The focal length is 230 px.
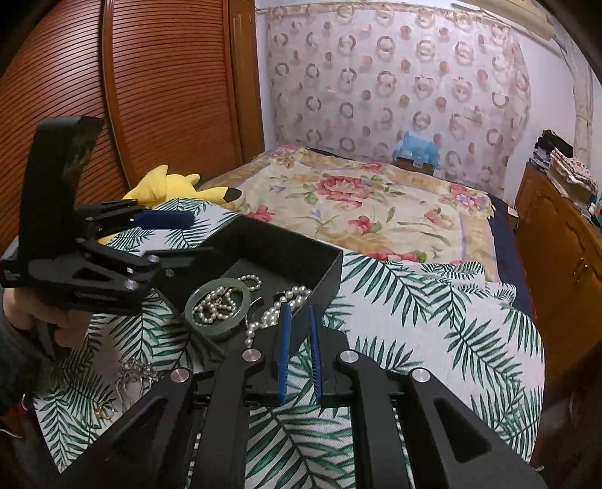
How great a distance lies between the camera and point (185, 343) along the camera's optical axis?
0.649ft

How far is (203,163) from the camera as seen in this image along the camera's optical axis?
109.3 centimetres

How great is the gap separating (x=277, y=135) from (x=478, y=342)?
2398 mm

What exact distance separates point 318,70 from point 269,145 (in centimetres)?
98.2

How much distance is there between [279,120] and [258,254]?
2.21m

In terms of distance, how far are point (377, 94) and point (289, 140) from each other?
994mm

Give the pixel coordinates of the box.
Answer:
(301, 248)

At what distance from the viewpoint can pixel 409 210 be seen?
88.2cm

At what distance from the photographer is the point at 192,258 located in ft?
0.46

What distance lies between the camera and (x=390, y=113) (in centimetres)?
153.1

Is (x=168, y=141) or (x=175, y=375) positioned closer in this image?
(x=175, y=375)

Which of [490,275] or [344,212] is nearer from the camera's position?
[490,275]

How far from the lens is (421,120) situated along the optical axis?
1444mm

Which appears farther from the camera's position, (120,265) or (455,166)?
(455,166)

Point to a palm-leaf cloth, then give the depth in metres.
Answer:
[432,320], 0.199 metres

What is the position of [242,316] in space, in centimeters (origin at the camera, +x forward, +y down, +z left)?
(20.5, 5.8, 5.3)

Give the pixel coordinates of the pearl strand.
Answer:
(274, 312)

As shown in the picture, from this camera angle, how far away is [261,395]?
65 millimetres

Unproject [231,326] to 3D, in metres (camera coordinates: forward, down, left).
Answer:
(0.199, 0.067, 0.062)

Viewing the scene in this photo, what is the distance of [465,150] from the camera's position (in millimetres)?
1352
